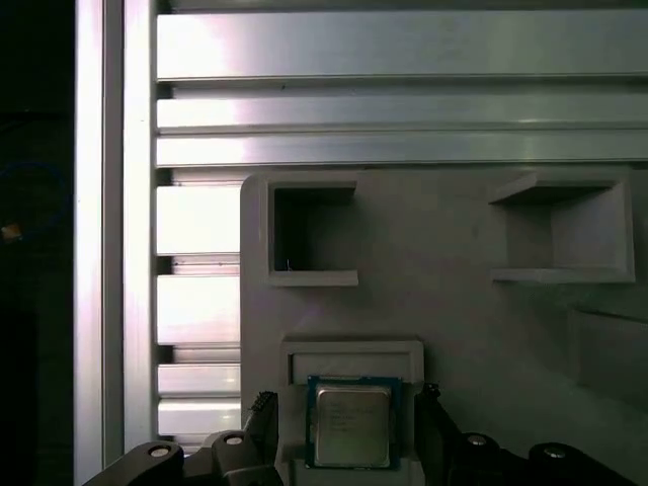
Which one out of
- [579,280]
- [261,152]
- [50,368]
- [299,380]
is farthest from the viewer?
[50,368]

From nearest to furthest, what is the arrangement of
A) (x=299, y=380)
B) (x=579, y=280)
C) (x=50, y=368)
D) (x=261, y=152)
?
(x=579, y=280) → (x=299, y=380) → (x=261, y=152) → (x=50, y=368)

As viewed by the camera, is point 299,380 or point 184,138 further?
point 184,138

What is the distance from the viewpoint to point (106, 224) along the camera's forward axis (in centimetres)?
18.2

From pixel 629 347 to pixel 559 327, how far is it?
32 millimetres

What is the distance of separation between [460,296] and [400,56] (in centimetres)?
11.2

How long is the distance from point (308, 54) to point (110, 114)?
9.5cm

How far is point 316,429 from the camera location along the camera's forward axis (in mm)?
158

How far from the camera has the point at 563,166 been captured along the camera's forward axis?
182 mm

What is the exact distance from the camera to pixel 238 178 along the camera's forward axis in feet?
0.602

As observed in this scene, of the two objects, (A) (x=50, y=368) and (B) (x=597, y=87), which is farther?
(A) (x=50, y=368)

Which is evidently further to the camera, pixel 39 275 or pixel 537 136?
pixel 39 275

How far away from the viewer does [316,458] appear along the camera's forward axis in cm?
15.8

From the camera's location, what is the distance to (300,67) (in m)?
0.183

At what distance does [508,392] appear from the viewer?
171mm

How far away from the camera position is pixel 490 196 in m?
0.173

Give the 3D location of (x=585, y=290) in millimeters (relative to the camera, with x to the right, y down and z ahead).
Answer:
(114, 18, 173)

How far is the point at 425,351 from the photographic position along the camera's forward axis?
0.172 metres

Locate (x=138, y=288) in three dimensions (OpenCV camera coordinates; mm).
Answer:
(-83, 18, 181)

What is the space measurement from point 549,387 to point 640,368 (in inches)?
1.63

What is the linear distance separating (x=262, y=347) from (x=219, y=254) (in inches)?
1.82

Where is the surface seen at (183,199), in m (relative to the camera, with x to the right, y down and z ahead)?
(-0.063, -0.022, 0.182)

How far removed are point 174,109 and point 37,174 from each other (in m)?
1.113
